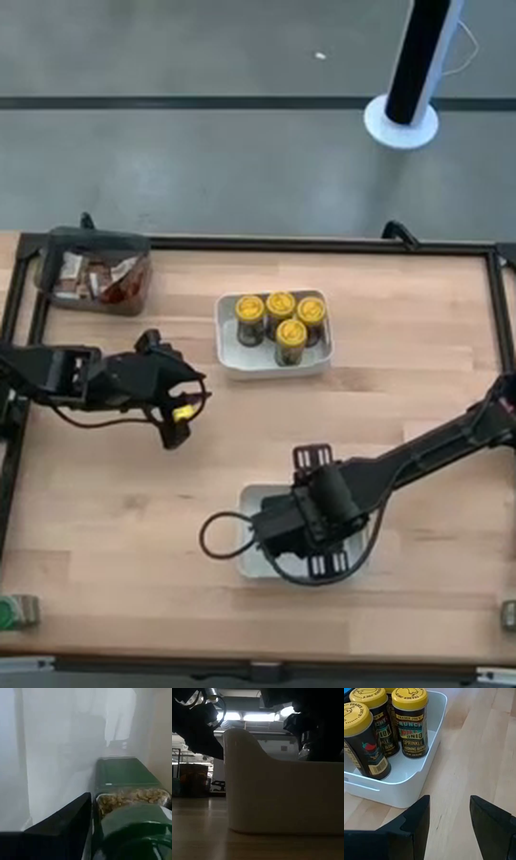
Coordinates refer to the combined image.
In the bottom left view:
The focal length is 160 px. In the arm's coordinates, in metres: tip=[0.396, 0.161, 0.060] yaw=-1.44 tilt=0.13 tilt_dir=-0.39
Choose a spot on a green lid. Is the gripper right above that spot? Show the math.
Green lid: at (142, 830)
Going straight down, the gripper lands at: (124, 800)
Gap right in the image ≈ -0.002 m
Gap up in the image ≈ 0.008 m (measured parallel to the ground, though from here the point appears below the landing spot)
Image right, in the arm's axes = (cos(yaw), sin(yaw)) = (cos(-1.44), sin(-1.44)) = (0.130, -0.991)
Image up, in the arm's axes = (-sin(yaw), cos(yaw)) = (0.991, 0.130)
Move = gap right × image right + gap up × image up = -0.002 × (0.130, -0.991) + 0.008 × (0.991, 0.130) = (0.008, 0.003) m
Target = tip + move = (0.396, 0.161) + (0.008, 0.003) = (0.404, 0.164) m
Distance to move = √(0.008² + 0.003²) = 0.009 m
Lined up (within 0.02 m)? 0.009 < 0.02, so yes
